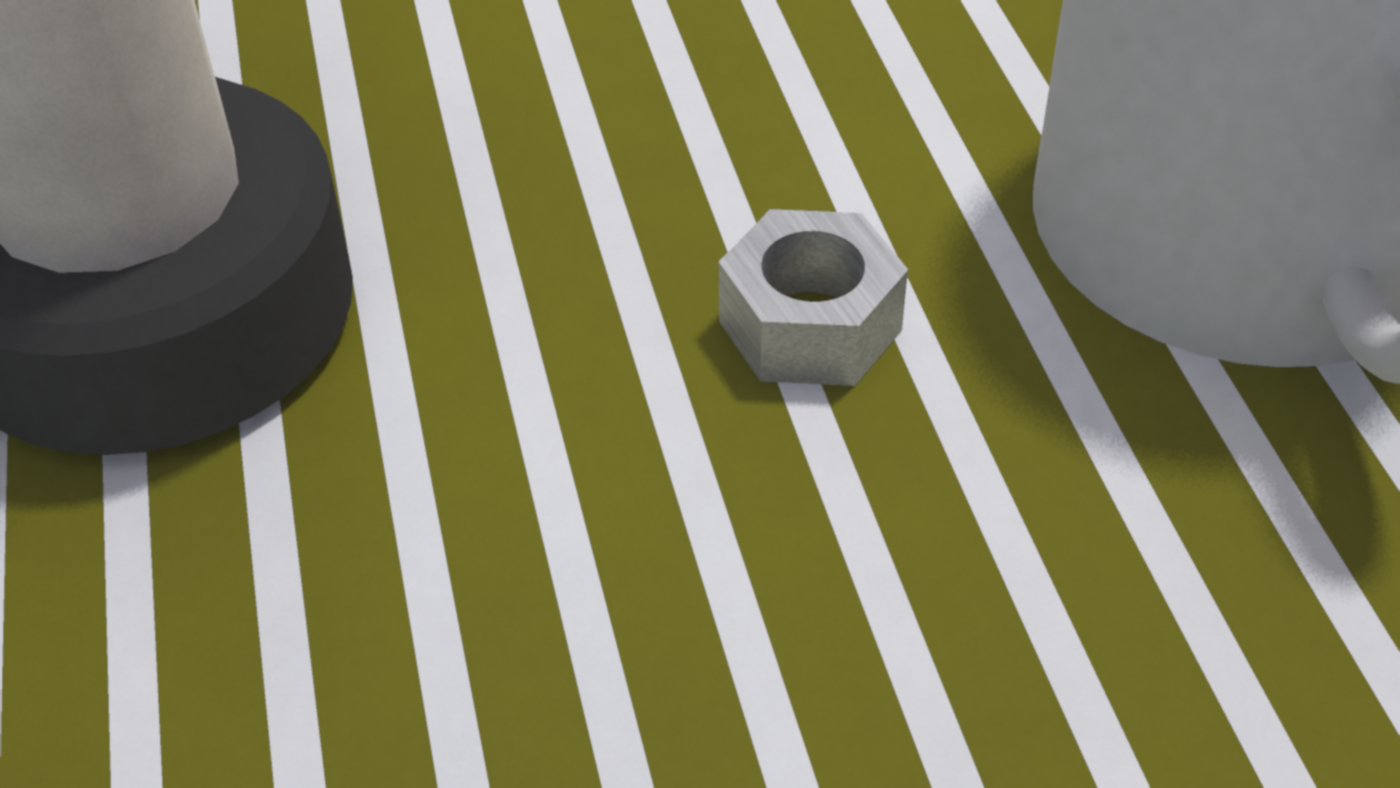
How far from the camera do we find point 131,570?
1.054 feet

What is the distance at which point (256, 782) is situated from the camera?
29.1 centimetres

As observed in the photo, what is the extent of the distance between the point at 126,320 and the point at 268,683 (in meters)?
0.069

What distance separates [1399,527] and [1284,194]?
6.4 centimetres

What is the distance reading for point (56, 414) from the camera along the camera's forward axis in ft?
1.074

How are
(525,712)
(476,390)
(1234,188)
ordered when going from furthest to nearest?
(476,390) > (1234,188) > (525,712)

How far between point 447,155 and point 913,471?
135 millimetres

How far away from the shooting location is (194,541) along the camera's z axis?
1.068ft

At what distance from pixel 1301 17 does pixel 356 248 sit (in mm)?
195

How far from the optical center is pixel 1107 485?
0.331 m

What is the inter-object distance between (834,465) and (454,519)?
0.072 meters

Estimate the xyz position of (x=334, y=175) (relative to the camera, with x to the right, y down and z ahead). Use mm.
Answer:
(-81, -48, 395)

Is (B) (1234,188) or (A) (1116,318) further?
(A) (1116,318)

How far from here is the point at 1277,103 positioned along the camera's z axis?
1.006ft

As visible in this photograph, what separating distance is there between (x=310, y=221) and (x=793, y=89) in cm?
12.8

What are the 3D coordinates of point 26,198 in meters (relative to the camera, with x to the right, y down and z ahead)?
(-0.118, -0.034, 0.311)

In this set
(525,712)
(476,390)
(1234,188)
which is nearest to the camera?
(525,712)

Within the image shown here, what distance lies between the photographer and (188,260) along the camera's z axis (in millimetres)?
325

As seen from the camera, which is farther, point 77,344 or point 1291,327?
point 1291,327

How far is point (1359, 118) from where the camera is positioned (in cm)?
30.5

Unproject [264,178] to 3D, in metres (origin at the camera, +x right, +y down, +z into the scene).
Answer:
(-0.083, -0.041, 0.341)

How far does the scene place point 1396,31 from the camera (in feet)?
0.958
